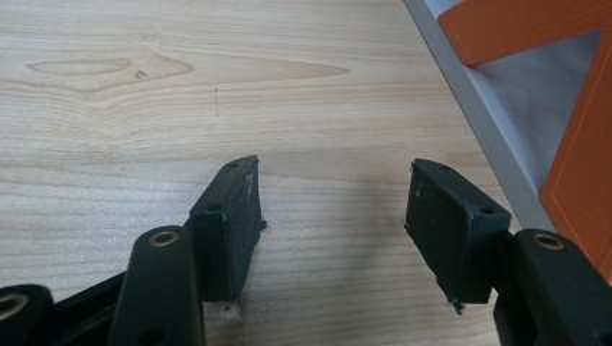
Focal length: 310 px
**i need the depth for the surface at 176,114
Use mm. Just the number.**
124

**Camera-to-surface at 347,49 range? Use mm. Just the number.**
162

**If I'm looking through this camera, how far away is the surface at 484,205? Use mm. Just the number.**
71

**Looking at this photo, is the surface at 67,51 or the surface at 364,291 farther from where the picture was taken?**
surface at 67,51

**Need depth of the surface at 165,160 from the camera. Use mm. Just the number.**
113

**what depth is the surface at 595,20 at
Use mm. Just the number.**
101

